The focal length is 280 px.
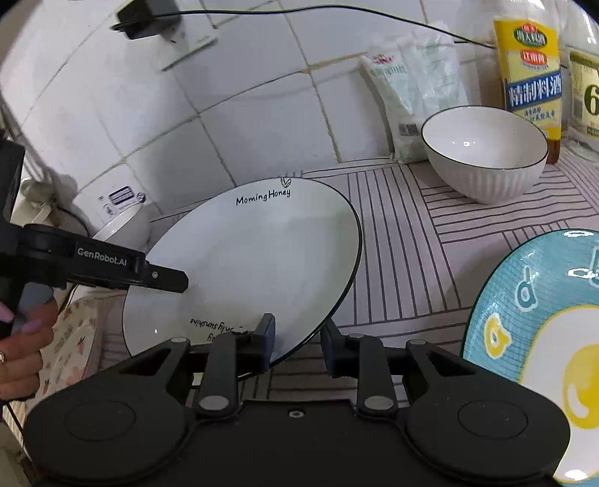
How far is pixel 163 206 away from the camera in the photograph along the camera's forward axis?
15.62 inches

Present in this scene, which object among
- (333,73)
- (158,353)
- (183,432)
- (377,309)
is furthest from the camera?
(333,73)

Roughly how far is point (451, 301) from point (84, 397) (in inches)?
7.09

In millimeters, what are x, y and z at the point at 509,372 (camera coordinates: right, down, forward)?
(107, 58, 98)

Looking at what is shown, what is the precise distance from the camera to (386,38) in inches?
8.09

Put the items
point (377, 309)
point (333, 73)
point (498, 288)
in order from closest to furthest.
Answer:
1. point (498, 288)
2. point (377, 309)
3. point (333, 73)

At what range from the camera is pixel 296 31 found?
21.4 centimetres

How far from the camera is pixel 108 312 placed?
0.899ft

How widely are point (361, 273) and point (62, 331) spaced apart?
376 mm

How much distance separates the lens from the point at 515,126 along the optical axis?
0.170 metres

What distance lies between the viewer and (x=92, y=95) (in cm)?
25.7

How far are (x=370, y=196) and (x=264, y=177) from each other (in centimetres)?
15.6

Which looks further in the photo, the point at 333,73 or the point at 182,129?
the point at 182,129

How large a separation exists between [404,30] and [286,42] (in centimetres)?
12.3

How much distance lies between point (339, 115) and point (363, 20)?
0.379ft

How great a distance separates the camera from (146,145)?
0.321 meters

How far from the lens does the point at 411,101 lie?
216mm

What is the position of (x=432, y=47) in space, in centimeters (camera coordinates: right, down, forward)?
(13.4, -20.2, 18.8)

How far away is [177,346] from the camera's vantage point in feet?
0.271

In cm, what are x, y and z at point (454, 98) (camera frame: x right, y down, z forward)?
(15.6, -15.2, 20.7)

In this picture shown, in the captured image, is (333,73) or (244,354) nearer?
(244,354)

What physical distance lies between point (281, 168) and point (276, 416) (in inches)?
12.58

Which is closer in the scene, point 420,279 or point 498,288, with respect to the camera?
point 498,288
